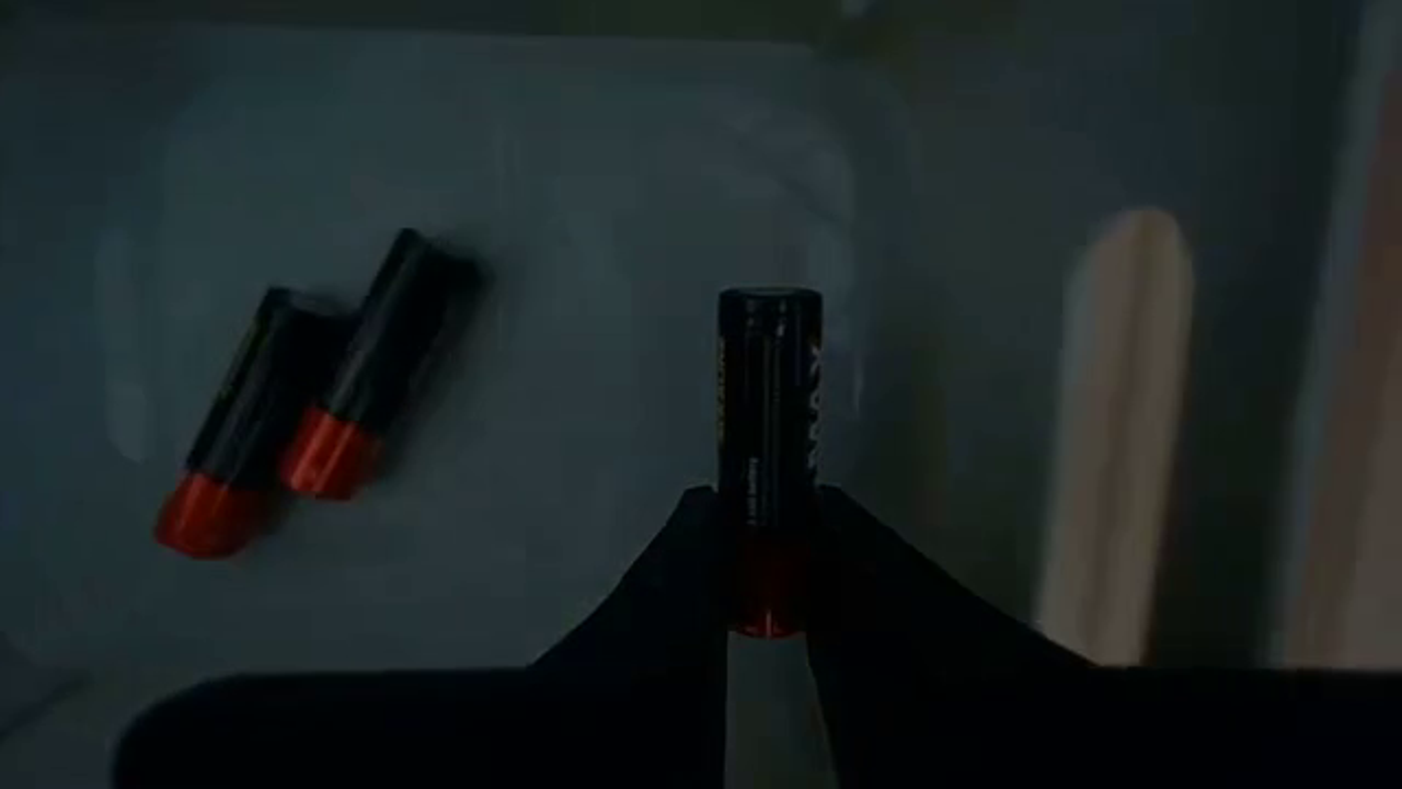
Input: The length of the red-ended battery at pixel (x=772, y=316) is what, in mm?
Output: Approx. 47 mm
Input: Would you say the red-ended battery at pixel (x=772, y=316) is wider than 30 mm? Reply YES or NO.
Output: NO
Input: Guess how far the red-ended battery at pixel (x=772, y=316) is from the lens. Measure in mm.
Output: Approx. 94 mm
